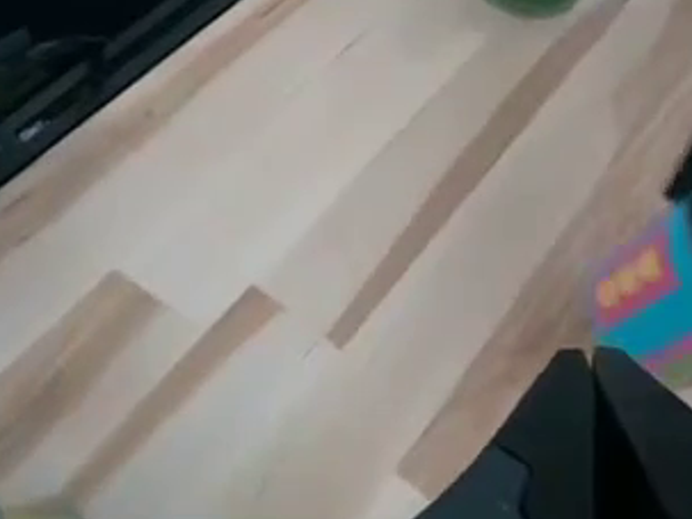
Am I right that point (631, 302) is closer to the camera than point (154, 222), or not? Write 1 for yes and 0 for no.
1
Am I right that point (371, 318) is closer to the camera than point (626, 305), or not? Write 1 for yes and 0 for no.
0
Am I right that point (149, 10) is closer to the camera than point (90, 300), or not? Write 1 for yes and 0 for no.
0
What's the distance to point (33, 108) from the camera position? Use inches.
12.6 in.
Now find how far point (149, 10) is from point (626, 305). Use inches.
My estimate is 9.8 in.
